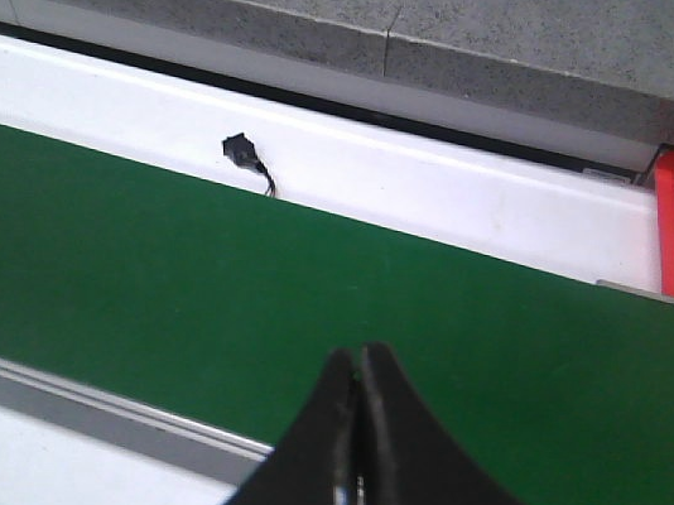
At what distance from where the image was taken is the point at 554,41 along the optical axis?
1.536 feet

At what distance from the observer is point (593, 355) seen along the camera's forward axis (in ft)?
1.073

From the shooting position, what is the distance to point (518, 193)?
1.625ft

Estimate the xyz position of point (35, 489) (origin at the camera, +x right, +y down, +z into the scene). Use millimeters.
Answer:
(-160, 125, 343)

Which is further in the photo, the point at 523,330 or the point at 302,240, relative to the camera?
the point at 302,240

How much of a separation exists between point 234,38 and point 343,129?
119mm

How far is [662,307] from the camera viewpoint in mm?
347

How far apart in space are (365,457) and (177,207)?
0.310 metres

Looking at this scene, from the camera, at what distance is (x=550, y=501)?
11.02 inches

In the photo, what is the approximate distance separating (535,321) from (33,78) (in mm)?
485

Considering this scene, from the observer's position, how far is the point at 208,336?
0.325 metres

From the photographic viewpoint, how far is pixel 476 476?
0.237 ft

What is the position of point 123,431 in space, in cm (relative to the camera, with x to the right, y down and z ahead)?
(-11.1, 9.3, 33.3)

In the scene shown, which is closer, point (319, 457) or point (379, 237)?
point (319, 457)

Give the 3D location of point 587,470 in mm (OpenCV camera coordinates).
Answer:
(115, 100, 290)

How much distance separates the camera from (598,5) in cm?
50.4

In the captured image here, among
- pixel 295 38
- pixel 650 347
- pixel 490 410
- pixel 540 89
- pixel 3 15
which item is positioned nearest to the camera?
pixel 490 410

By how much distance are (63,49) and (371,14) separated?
31.1 centimetres

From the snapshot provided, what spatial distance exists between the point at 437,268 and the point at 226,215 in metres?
0.130

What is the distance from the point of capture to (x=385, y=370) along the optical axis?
0.101 meters

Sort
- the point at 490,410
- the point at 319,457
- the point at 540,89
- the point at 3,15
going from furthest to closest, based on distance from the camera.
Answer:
the point at 3,15 > the point at 540,89 > the point at 490,410 > the point at 319,457

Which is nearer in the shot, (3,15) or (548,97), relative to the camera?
(548,97)

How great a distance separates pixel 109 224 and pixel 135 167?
47 millimetres
